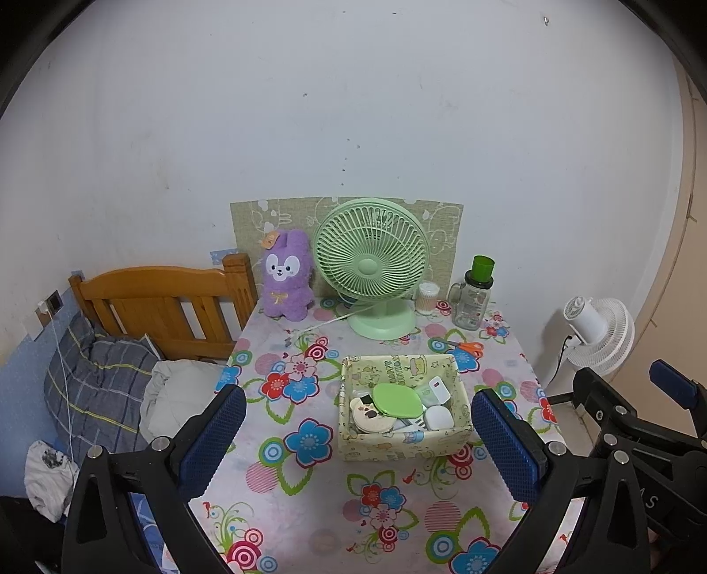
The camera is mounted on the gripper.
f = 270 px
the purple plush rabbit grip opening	4.7 inches
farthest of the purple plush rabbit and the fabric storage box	The purple plush rabbit
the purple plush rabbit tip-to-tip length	8.8 inches
